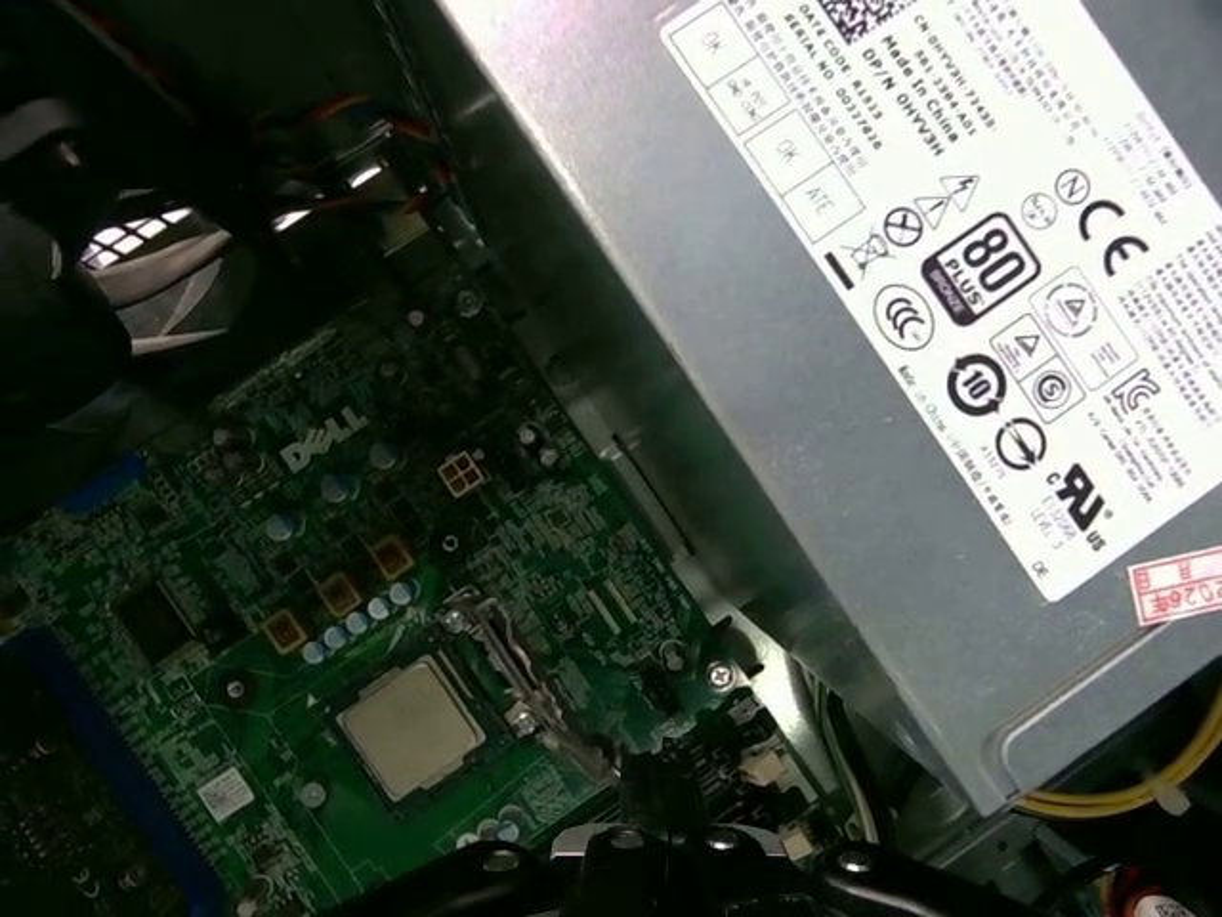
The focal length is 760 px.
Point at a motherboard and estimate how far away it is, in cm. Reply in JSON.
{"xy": [379, 621], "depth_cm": 22.1}
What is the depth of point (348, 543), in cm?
22.1
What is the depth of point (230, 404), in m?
0.221
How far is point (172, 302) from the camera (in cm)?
16.1
